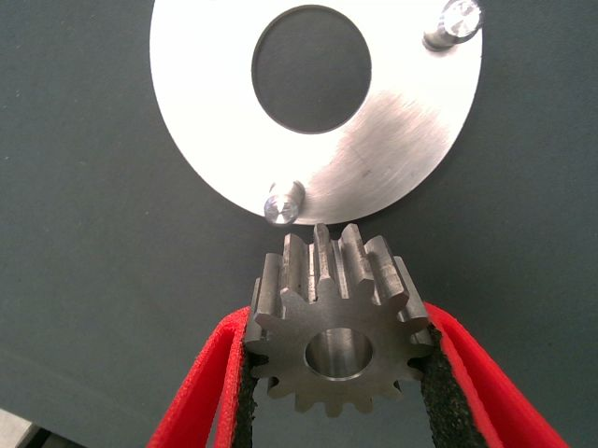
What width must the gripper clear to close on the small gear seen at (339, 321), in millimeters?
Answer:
A grasp on the small gear seen at (339, 321) requires a jaw opening of about 38mm.
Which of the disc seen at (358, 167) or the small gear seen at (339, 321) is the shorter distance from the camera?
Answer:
For the disc seen at (358, 167) versus the small gear seen at (339, 321), closer to the camera is the small gear.
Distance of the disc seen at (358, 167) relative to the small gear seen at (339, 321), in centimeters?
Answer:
As the crow flies, the small gear seen at (339, 321) to the disc seen at (358, 167) is 10cm.
